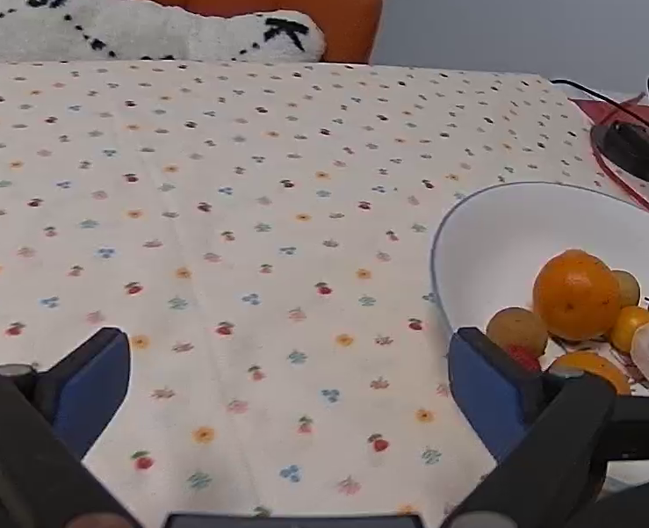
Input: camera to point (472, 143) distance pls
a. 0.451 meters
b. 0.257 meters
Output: a.
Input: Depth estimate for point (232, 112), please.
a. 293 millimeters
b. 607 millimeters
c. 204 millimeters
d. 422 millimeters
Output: d.
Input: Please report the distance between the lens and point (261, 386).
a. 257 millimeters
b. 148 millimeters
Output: a.
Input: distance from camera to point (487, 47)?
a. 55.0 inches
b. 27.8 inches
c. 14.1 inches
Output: a.
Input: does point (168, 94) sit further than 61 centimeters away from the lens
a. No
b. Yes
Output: a.
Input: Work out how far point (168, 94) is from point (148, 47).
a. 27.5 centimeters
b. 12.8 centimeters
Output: a.
